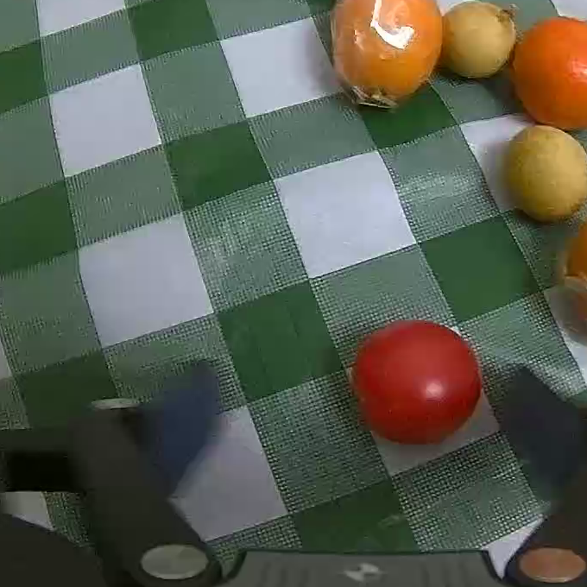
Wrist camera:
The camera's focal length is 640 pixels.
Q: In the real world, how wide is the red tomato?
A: 3.1 cm.
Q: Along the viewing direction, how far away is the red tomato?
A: 14.6 cm.
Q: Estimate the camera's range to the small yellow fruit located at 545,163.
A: 17.9 cm.
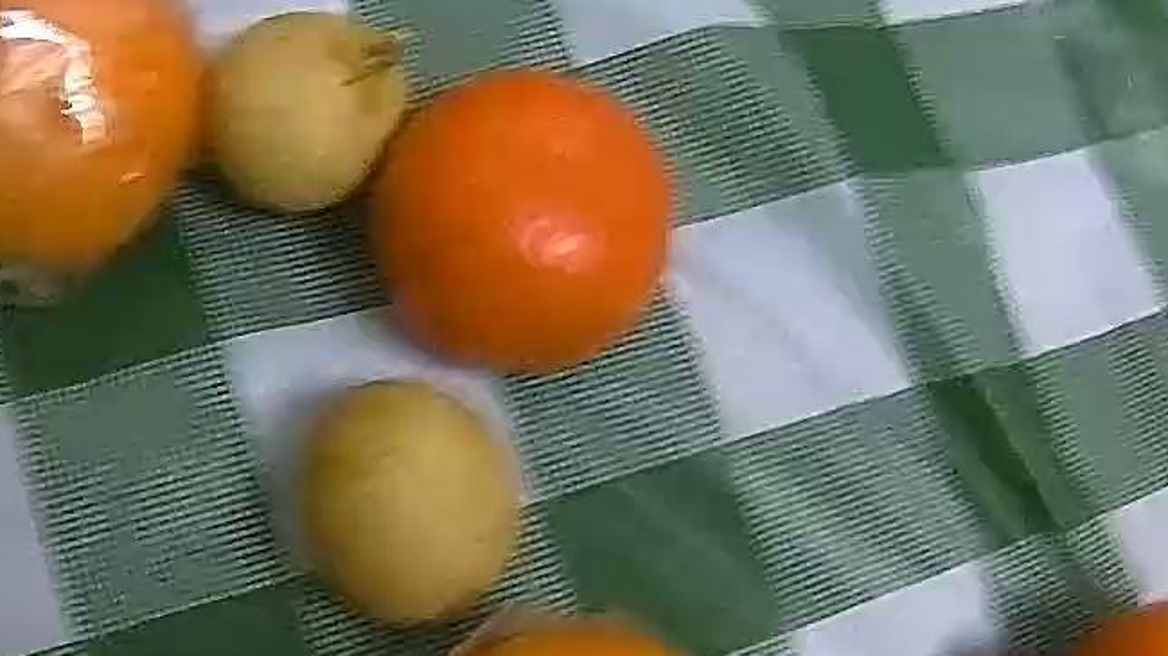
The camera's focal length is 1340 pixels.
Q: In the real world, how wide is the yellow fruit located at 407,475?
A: 2.5 cm.
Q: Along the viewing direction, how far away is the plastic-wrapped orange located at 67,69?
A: 14.7 cm.
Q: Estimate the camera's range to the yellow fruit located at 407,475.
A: 15.0 cm.
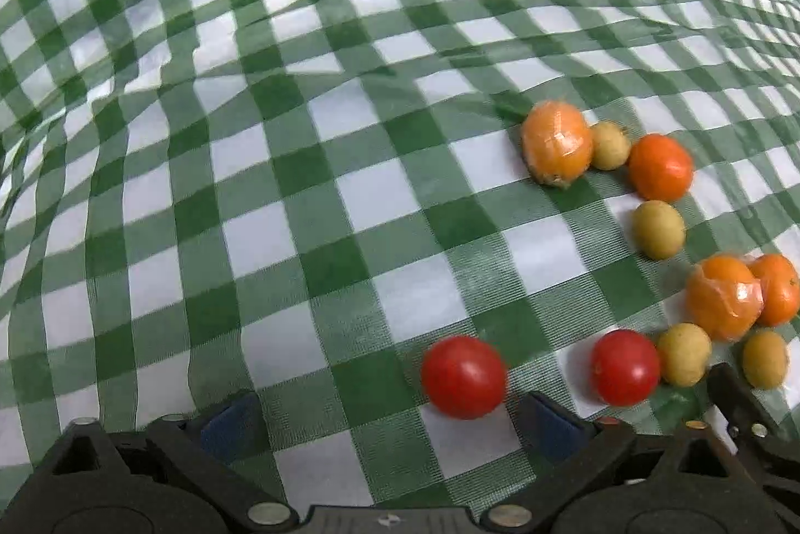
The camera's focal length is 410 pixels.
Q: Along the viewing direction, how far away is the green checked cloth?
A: 20.5 cm.
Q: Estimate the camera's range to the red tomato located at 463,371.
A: 13.6 cm.
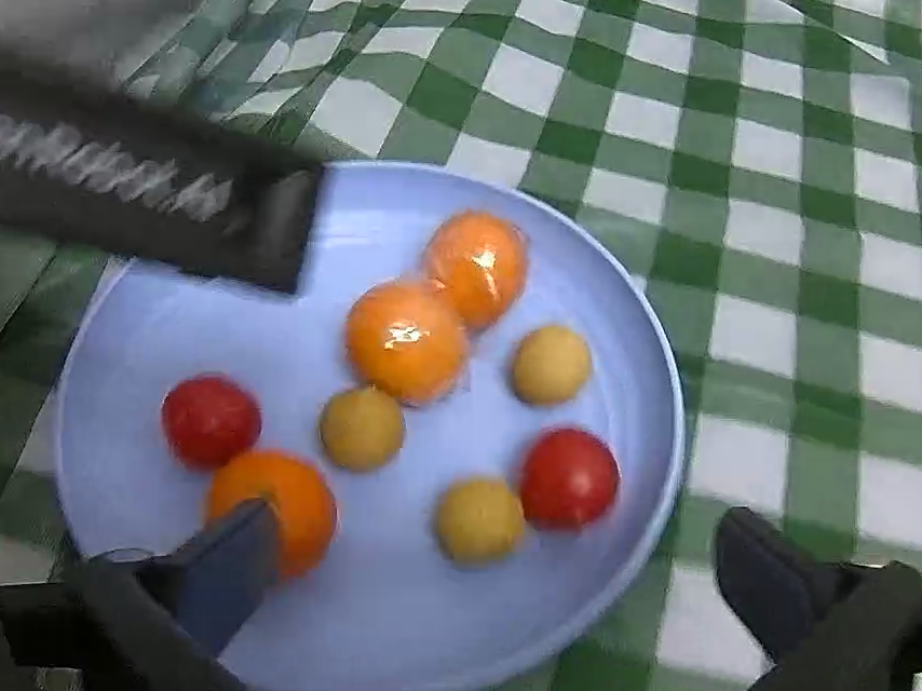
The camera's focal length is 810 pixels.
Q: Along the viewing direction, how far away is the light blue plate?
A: 21.7 cm.
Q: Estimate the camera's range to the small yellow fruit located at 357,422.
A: 24.2 cm.
